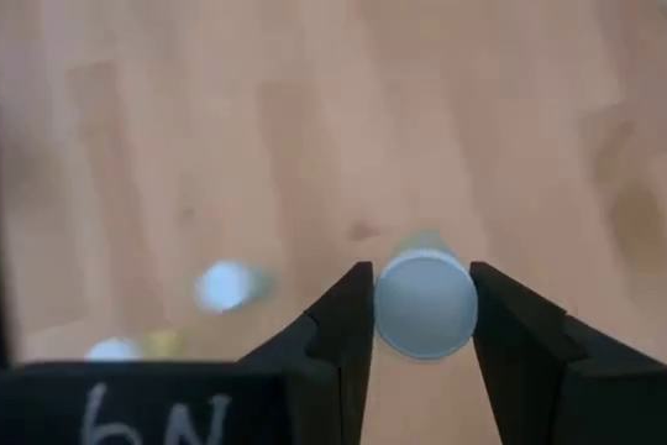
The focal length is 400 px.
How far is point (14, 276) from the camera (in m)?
0.268
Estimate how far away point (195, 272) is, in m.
0.277
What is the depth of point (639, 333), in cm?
29.3
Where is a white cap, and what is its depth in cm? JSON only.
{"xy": [425, 304], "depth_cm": 9.4}
